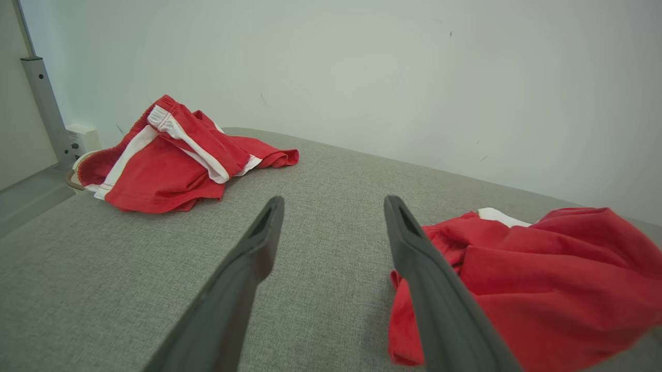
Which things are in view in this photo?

Two crumpled red garments with white parts, a grey surface, a pale wall and two dark gripper fingers are in view.

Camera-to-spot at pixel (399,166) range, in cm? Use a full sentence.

The camera is separated from the spot at pixel (399,166) by 42.4 centimeters.

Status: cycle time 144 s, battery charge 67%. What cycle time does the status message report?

144 s

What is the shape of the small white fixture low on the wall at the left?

Box-like and roughly rectangular

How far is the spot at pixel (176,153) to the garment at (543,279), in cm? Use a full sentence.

The garment at (543,279) lies at a distance from the spot at pixel (176,153) of about 34.0 centimeters.

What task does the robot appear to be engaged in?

Apparently picking up or sorting clothing

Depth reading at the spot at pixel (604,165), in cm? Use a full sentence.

The distance between the camera and the spot at pixel (604,165) comes out to 55.5 centimeters.

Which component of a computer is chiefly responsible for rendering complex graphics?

The graphics processing unit (GPU)

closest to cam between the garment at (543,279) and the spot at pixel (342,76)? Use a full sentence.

Of the garment at (543,279) and the spot at pixel (342,76), the lower depth value goes to the garment at (543,279).

